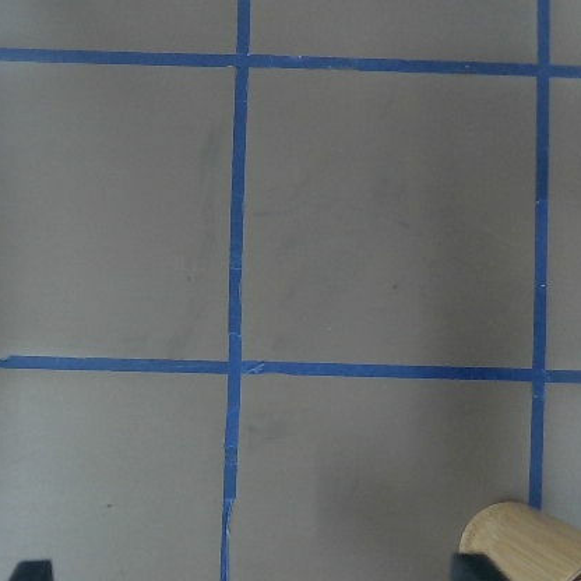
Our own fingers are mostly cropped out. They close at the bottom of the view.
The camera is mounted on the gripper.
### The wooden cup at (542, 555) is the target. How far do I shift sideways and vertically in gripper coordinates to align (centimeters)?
right: 20.4 / down: 10.4

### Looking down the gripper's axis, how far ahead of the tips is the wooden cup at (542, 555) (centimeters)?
23.9

